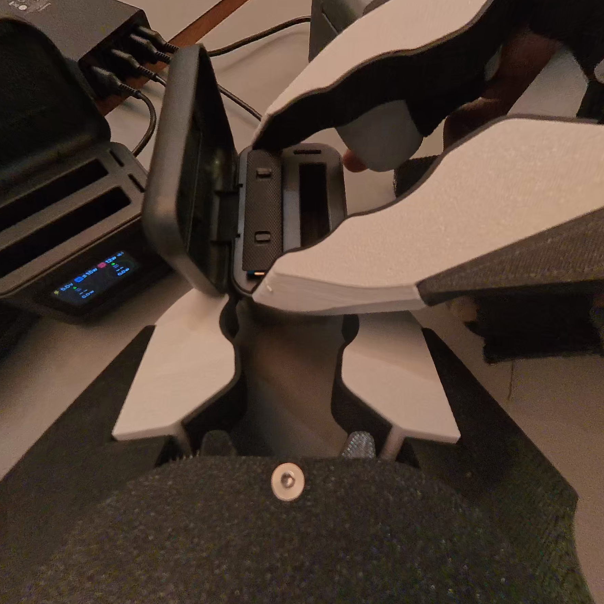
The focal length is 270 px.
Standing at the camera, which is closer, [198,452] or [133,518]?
[133,518]

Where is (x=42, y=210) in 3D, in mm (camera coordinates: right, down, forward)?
(-106, -38, 107)

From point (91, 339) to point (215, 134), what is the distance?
12.0cm

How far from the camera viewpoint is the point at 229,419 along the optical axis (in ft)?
0.238

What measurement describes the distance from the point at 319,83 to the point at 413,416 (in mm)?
105

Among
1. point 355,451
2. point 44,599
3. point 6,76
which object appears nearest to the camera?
point 44,599

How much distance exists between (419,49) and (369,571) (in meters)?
0.115

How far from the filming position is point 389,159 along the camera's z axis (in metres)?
0.123

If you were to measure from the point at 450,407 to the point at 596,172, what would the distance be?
0.055 meters

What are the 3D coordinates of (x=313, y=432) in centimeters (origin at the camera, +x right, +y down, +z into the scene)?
(0.5, 6.2, 13.4)

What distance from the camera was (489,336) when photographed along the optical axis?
0.080 meters

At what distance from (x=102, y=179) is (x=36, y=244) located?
3.8 centimetres

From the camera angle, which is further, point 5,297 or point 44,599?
point 5,297

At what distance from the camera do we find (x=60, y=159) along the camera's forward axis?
0.118 metres

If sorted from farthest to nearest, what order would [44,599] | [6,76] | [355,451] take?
[6,76] > [355,451] > [44,599]

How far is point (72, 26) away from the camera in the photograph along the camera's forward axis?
17.7 centimetres

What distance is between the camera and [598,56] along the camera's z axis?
6.2cm

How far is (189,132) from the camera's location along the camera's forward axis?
74 mm

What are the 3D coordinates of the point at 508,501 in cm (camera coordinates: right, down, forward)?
(3.8, 3.7, 5.4)

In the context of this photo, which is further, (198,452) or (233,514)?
(198,452)

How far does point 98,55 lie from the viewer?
17.7 centimetres

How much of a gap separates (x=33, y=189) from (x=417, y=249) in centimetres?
15.2

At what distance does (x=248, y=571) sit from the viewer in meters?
0.041
